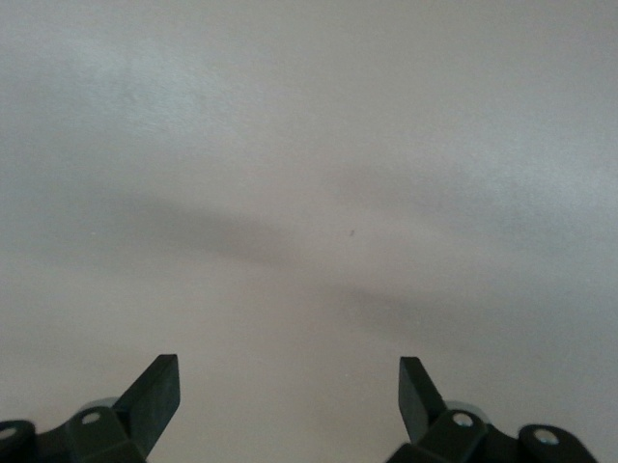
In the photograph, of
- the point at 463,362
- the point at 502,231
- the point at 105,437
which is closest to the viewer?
the point at 105,437

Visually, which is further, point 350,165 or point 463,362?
point 463,362

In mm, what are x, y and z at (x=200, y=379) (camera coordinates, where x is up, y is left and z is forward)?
(-125, 97, 323)

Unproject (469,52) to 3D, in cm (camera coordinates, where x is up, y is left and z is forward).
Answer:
(12.5, -10.7, 25.3)

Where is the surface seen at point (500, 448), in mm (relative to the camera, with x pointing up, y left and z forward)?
(-57, -51, 100)

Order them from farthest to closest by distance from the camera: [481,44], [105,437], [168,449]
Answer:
[168,449], [481,44], [105,437]

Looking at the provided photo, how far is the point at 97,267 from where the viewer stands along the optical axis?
0.302m

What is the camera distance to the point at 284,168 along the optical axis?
277 mm

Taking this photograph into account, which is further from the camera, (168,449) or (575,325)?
(168,449)

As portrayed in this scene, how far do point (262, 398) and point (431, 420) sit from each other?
24.2cm

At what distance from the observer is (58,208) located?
0.291m

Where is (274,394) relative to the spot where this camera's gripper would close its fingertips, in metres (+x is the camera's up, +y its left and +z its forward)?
(-0.075, 0.022, 0.159)

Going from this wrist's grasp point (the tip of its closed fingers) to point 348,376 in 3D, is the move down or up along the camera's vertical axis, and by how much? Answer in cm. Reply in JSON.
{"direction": "down", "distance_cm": 5.7}

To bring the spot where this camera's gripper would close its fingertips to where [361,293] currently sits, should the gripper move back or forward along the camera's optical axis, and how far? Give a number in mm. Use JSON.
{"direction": "forward", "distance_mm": 133}

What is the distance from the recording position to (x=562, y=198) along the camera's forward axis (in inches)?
10.78

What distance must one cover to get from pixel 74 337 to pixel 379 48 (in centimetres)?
33.6

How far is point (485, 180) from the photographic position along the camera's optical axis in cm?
27.3

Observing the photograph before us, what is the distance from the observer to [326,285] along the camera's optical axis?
297mm

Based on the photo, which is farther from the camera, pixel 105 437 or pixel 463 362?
pixel 463 362

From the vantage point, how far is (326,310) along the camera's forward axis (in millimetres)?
302

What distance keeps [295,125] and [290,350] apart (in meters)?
0.181

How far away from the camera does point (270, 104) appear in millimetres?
266

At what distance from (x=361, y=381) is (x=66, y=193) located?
0.282 metres

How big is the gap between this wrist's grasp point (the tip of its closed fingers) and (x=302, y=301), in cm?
13.8

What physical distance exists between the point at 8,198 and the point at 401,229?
1.007ft

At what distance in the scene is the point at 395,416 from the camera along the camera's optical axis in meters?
0.324

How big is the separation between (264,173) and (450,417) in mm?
212
